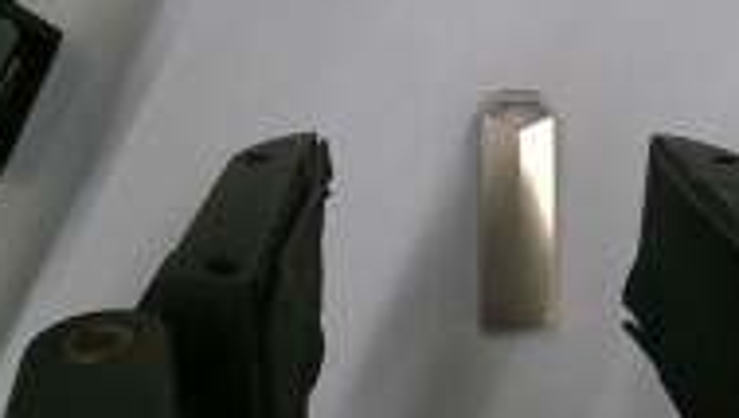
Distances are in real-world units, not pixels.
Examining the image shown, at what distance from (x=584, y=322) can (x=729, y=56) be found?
5.2cm

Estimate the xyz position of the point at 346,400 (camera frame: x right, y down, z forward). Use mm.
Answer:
(-4, 32, 140)

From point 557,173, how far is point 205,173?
0.192ft

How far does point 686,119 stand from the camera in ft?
0.465

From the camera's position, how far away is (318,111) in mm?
142

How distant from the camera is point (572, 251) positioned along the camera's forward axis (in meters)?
0.141

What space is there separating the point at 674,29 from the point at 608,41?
1.2cm

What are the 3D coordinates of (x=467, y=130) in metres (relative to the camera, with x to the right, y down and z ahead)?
(0.017, -0.013, 0.142)

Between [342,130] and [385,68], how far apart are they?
1.3 centimetres

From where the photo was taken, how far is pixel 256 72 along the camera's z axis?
0.142m

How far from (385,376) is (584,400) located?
3.4 centimetres

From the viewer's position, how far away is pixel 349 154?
0.465 ft

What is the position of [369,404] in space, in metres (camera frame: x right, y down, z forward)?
(0.000, 0.032, 0.140)

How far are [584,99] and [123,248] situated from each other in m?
0.080

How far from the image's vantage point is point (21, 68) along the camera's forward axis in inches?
5.20

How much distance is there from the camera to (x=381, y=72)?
0.466 feet

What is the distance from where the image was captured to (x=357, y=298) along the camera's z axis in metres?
0.141

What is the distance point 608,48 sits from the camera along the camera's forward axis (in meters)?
0.142
